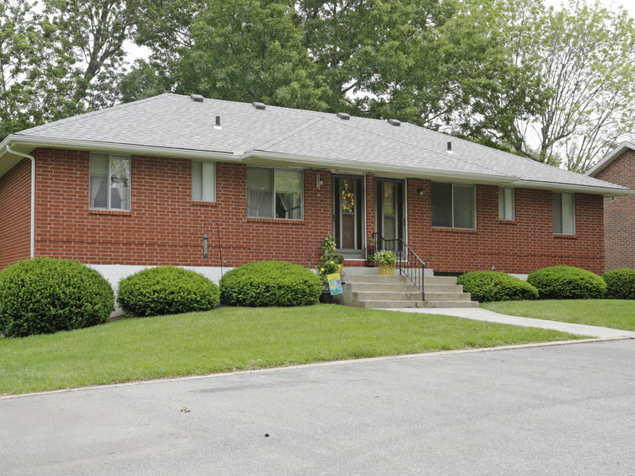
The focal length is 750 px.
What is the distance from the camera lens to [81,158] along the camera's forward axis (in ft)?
54.8

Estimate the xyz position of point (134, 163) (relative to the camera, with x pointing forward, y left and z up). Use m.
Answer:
(17.24, 4.26, 1.73)

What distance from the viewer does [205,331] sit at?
13127 mm

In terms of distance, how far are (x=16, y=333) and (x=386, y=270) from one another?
30.0 ft

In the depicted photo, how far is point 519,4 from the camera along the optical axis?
37.7m

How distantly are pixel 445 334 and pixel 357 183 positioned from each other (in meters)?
8.09

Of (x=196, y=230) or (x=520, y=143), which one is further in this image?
(x=520, y=143)

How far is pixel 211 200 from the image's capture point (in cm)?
1814

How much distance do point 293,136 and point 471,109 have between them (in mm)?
19439

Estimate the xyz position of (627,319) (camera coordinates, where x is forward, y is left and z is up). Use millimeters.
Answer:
(15507, -6378, -1680)

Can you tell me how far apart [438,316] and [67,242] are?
324 inches

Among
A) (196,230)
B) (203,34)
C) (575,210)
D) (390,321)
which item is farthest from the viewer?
(203,34)

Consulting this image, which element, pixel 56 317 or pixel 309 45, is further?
pixel 309 45

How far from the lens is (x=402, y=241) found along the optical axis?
20402 mm

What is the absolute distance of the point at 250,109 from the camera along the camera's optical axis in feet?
74.0

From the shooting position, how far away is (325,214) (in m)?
19.5

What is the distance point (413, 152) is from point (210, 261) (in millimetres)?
6962

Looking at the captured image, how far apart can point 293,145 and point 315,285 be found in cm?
377

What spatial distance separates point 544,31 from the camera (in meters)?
37.4

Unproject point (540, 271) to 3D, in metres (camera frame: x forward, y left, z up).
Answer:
(21.35, -6.32, -0.96)

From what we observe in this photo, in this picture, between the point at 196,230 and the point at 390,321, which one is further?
the point at 196,230

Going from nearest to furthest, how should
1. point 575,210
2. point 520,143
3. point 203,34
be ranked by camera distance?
point 575,210, point 203,34, point 520,143

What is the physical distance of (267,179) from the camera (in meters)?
18.9
